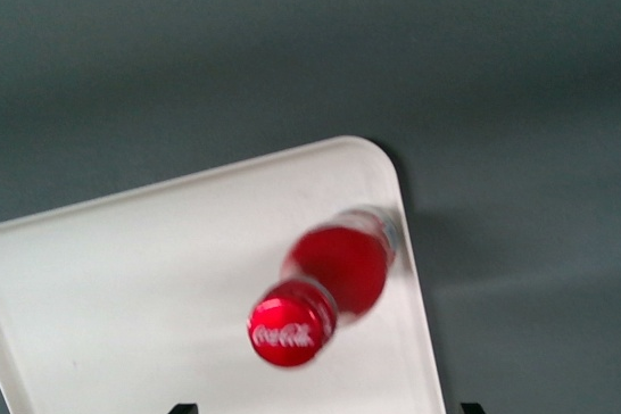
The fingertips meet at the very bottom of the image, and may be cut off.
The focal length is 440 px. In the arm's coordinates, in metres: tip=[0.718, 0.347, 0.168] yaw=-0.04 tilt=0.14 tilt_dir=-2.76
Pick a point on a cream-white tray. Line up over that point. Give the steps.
Cream-white tray: at (130, 329)
Where the gripper would land: (369, 290)
Offset right in the picture ~ -0.197 m
Offset up in the picture ~ -0.035 m
Picture right, in the arm's axes = (cos(yaw), sin(yaw)) = (cos(-0.04), sin(-0.04)) = (0.999, -0.040)
Picture up, in the arm's axes = (-sin(yaw), cos(yaw)) = (0.040, 0.999)
Move = offset right * picture right + offset up * picture up = -0.197 * (0.999, -0.040) + (-0.035) * (0.040, 0.999) = (-0.198, -0.027) m
New position = tip + move = (0.718, 0.347) + (-0.198, -0.027) = (0.520, 0.320) m
Distance to move = sqrt((-0.198)**2 + (-0.027)**2) = 0.200 m
Lined up to begin with (within 0.02 m)? 0.200 >= 0.02, so no
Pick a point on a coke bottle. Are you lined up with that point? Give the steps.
Coke bottle: at (323, 290)
Where the gripper would land: (369, 290)
Offset right in the picture ~ 0.000 m
Offset up in the picture ~ 0.043 m
Picture right, in the arm's axes = (cos(yaw), sin(yaw)) = (cos(-0.04), sin(-0.04)) = (0.999, -0.040)
Picture up, in the arm's axes = (-sin(yaw), cos(yaw)) = (0.040, 0.999)
Move = offset right * picture right + offset up * picture up = 0.000 * (0.999, -0.040) + 0.043 * (0.040, 0.999) = (0.002, 0.043) m
New position = tip + move = (0.718, 0.347) + (0.002, 0.043) = (0.720, 0.390) m
Distance to move = sqrt(0.002**2 + 0.043**2) = 0.043 m
Lined up (within 0.02 m)? 0.043 >= 0.02, so no
